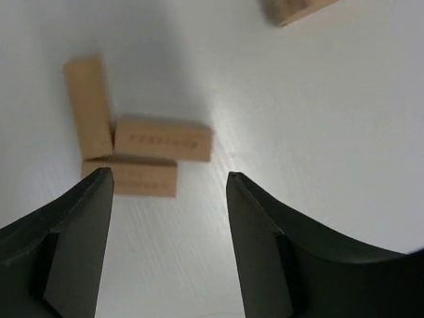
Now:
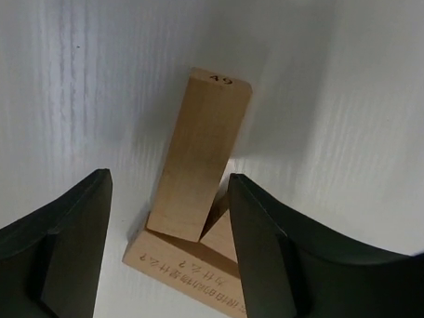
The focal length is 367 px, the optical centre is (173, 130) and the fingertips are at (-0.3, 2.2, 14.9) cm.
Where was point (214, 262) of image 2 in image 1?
[130, 163]
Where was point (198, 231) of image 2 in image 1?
[110, 145]
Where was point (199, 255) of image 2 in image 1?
[120, 162]
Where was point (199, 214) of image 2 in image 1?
[104, 135]
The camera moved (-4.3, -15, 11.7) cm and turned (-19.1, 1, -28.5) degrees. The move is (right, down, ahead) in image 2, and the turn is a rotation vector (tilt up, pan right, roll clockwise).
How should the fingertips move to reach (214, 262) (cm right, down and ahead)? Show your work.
In image 1: (130, 163)
Lens distortion: small
Corrected for the turn = (130, 163) rotated by (19.1, -1, 28.5) degrees = (142, 16)
Parallax in y = 16 - 262 = -246 px
Pixels from centre = 16 - 130 = -114 px
Depth = (focal length × move down - pixels from centre × move ahead) / parallax = (367 × (-15) - (-114) × 11.7) / (-246) = (-5505 - (-1333.8)) / (-246) = -4171.2 / (-246) = 17.0 cm
Right of the camera = (x - centre x) × depth / focal length = (214 - 173) × 17.0 / 367 = 1.9 cm
Down from the camera = (y - centre y) × depth / focal length = (262 - 130) × 17.0 / 367 = 6.1 cm
Offset = (right, down, depth) - fingertips = (1.9, 6.1, 17.0) - (-0.3, 2.2, 14.9) = (2.2, 3.9, 2.1) cm
Between the fingers? no
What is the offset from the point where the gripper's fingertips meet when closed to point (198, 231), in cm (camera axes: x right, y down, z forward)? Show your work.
In image 1: (110, 145)
Lens distortion: small
Corrected for the turn = (110, 145) rotated by (19.1, -1, 28.5) degrees = (132, -12)
Parallax in y = -12 - 231 = -243 px
Pixels from centre = -12 - 130 = -142 px
Depth = (focal length × move down - pixels from centre × move ahead) / parallax = (367 × (-15) - (-142) × 11.7) / (-243) = (-5505 - (-1661.4)) / (-243) = -3843.6 / (-243) = 15.8 cm
Right of the camera = (x - centre x) × depth / focal length = (198 - 173) × 15.8 / 367 = 1.1 cm
Down from the camera = (y - centre y) × depth / focal length = (231 - 130) × 15.8 / 367 = 4.3 cm
Offset = (right, down, depth) - fingertips = (1.1, 4.3, 15.8) - (-0.3, 2.2, 14.9) = (1.4, 2.1, 0.9) cm
Between the fingers? no
